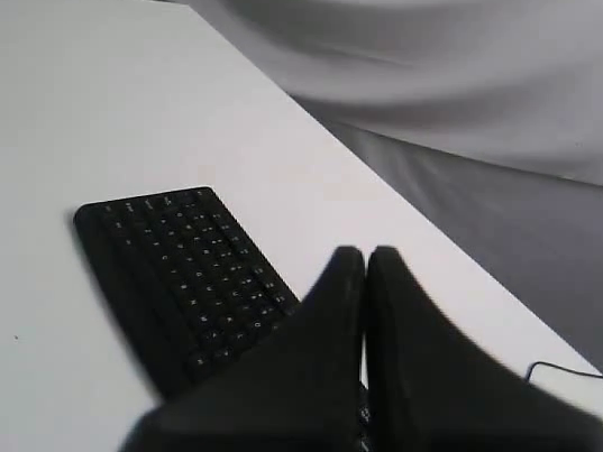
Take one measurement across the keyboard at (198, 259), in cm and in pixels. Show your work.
True span ≈ 14.8 cm
Endpoints: (114, 310), (245, 232)
Span in pixels = sqrt((245 - 114)^2 + (310 - 232)^2) = 152 px
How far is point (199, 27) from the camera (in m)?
1.034
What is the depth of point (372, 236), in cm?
68.8
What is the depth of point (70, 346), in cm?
41.8
